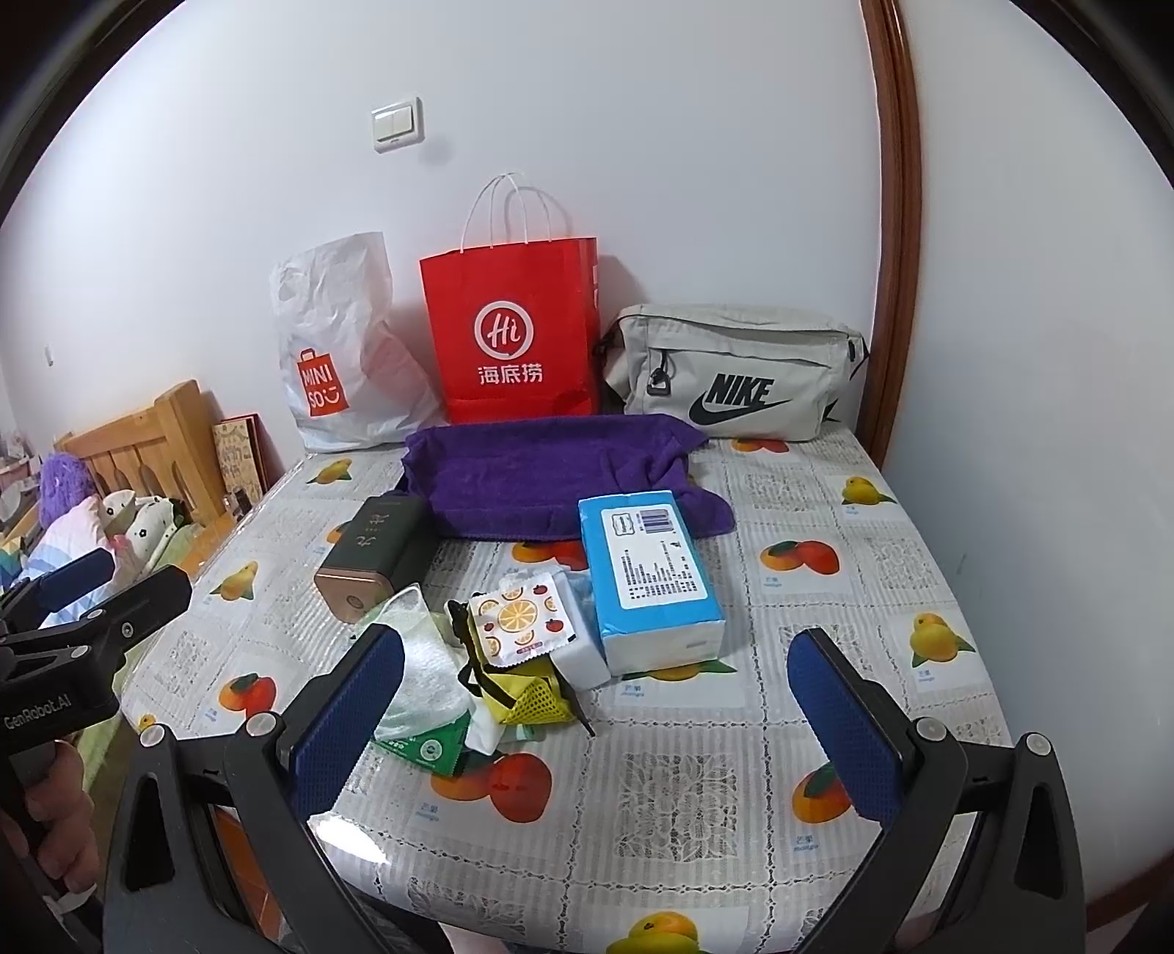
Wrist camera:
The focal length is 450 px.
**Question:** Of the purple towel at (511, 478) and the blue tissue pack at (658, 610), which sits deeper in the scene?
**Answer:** purple towel

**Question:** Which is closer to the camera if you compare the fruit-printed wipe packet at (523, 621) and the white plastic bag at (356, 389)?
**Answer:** fruit-printed wipe packet

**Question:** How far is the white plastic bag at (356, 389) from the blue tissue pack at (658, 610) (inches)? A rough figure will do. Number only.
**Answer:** 20

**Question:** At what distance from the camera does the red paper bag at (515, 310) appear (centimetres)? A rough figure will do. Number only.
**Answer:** 57

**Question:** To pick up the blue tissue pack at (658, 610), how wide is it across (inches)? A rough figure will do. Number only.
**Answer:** 3

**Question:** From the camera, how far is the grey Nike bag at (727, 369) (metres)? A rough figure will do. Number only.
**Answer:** 0.57

